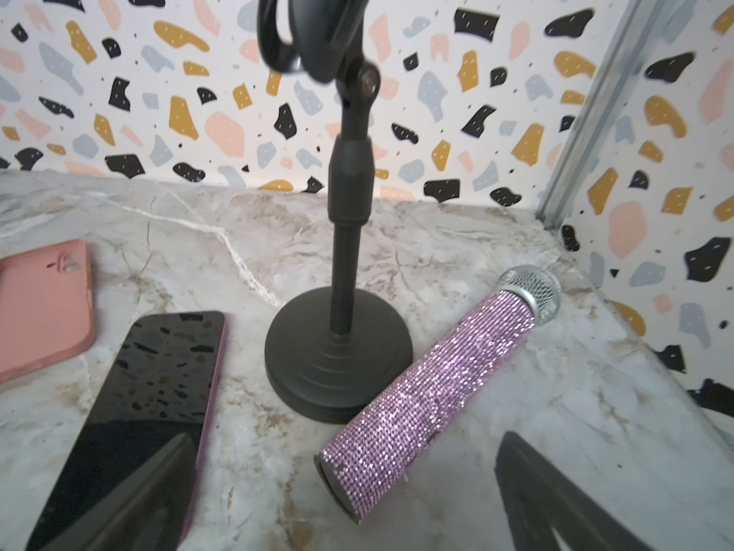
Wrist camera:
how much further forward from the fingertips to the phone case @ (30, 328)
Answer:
14.4cm.
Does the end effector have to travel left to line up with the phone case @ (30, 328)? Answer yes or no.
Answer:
Yes.
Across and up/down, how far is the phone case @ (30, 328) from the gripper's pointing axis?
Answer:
Left 25.2cm / down 6.1cm.
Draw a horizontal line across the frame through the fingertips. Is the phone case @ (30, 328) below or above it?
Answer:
Above.
